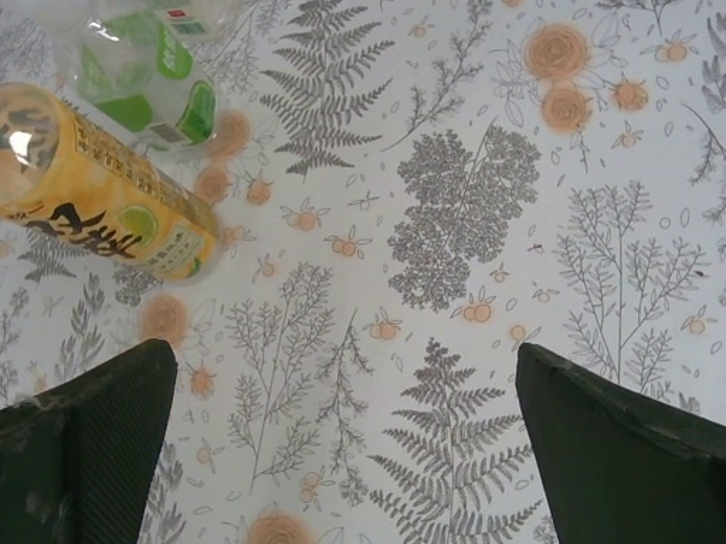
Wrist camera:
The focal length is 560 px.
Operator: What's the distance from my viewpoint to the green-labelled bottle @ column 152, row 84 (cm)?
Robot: The camera sees the green-labelled bottle @ column 152, row 84 at a depth of 32.6cm.
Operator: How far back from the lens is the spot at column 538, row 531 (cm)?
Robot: Looking through the camera, the spot at column 538, row 531 is about 31.4cm away.
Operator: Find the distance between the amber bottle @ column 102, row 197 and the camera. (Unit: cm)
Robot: The amber bottle @ column 102, row 197 has a depth from the camera of 26.8cm.
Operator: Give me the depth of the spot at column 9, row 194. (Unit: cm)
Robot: Measured from the camera, the spot at column 9, row 194 is 23.3cm away.
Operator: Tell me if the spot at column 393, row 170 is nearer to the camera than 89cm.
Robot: yes
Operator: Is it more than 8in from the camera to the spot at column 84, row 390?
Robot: no
